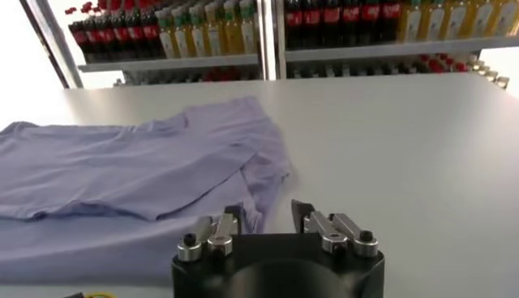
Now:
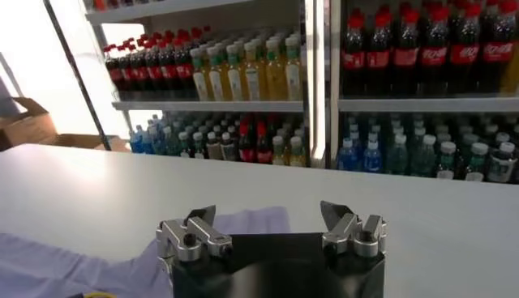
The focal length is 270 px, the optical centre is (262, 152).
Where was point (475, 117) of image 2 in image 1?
[384, 62]
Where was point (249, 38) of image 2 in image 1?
[207, 2]
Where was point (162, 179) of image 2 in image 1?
[167, 95]
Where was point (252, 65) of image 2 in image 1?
[213, 25]
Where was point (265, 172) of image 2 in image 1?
[239, 84]
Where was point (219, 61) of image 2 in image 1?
[182, 21]
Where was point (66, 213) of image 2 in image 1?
[103, 117]
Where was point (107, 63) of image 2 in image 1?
[70, 26]
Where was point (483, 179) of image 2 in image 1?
hidden
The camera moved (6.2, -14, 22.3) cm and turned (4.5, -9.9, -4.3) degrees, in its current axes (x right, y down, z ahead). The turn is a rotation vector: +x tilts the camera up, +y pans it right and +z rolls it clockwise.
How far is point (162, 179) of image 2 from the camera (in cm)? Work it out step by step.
In image 1: (167, 95)
Lens distortion: small
With the camera's turn undone = (167, 95) rotated by (-4.5, 9.9, 4.3) degrees = (221, 114)
Parallax in y = 114 - 179 = -65 px
Pixels from centre = 114 - 152 = -38 px
Depth = (focal length × move down - pixels from centre × move ahead) / parallax = (270 × (-14) - (-38) × 22.3) / (-65) = (-3780 - (-847.4)) / (-65) = -2932.6 / (-65) = 45.1 cm
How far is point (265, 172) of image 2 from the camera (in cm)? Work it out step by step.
In image 1: (239, 84)
Lens distortion: small
With the camera's turn undone = (239, 84) rotated by (-4.5, 9.9, 4.3) degrees = (290, 106)
Parallax in y = 106 - 172 = -66 px
Pixels from centre = 106 - 152 = -46 px
Depth = (focal length × move down - pixels from centre × move ahead) / parallax = (270 × (-14) - (-46) × 22.3) / (-66) = (-3780 - (-1025.8)) / (-66) = -2754.2 / (-66) = 41.7 cm
